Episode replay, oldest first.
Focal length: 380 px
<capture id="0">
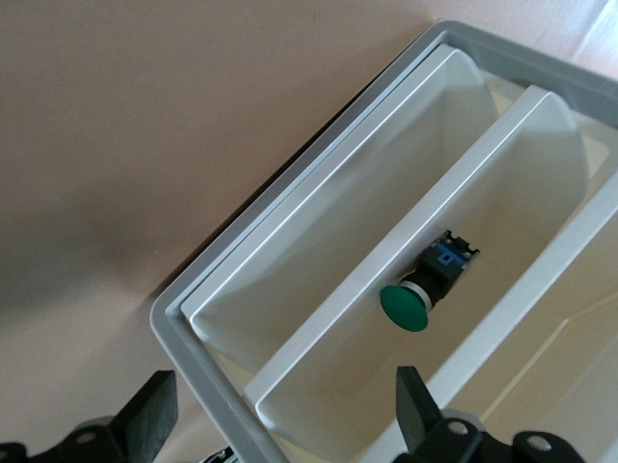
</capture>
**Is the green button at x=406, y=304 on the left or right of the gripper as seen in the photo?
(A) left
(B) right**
B

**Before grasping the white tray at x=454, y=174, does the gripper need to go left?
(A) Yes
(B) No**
B

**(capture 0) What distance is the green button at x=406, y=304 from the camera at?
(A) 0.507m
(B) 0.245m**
B

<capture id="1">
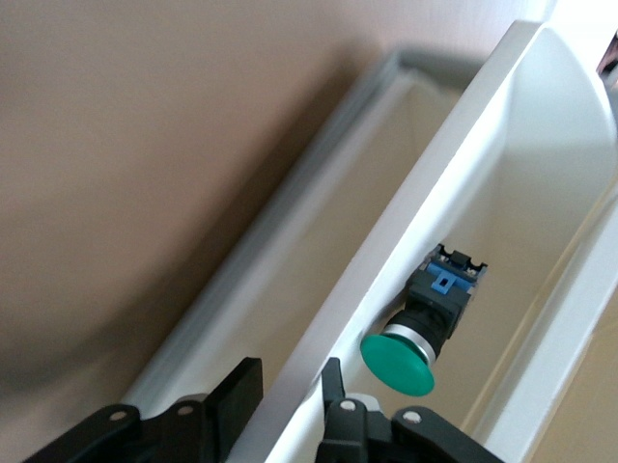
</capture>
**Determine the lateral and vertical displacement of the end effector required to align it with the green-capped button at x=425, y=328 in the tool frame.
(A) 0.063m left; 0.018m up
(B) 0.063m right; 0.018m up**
B

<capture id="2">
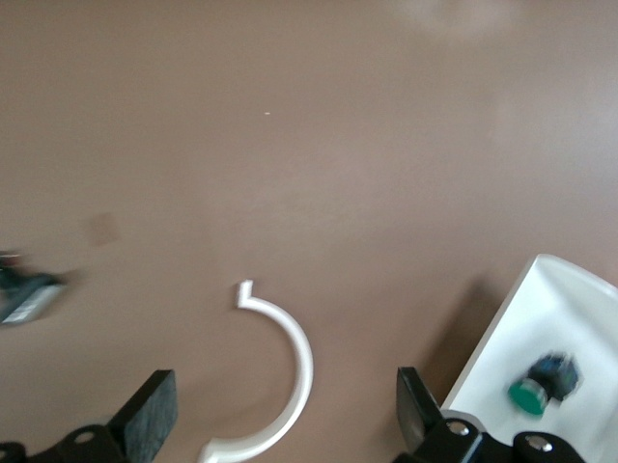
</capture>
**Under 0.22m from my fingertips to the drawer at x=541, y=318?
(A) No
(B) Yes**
A

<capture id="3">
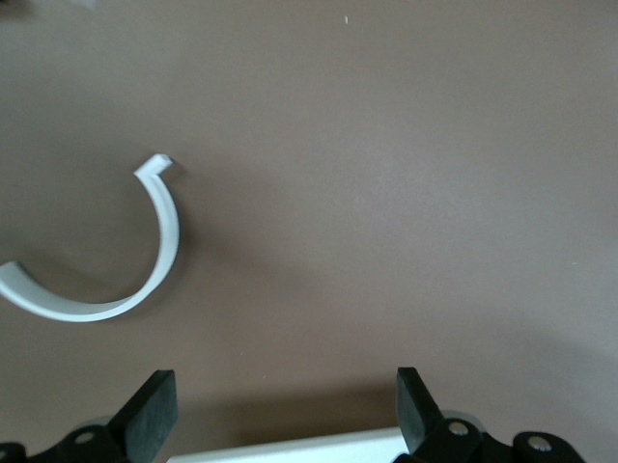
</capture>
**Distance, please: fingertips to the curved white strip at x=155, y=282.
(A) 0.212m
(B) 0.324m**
A

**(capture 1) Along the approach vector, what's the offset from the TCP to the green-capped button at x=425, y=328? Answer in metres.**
0.011m

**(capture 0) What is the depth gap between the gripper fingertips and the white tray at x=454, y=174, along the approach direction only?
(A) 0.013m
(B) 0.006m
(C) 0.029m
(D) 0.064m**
D

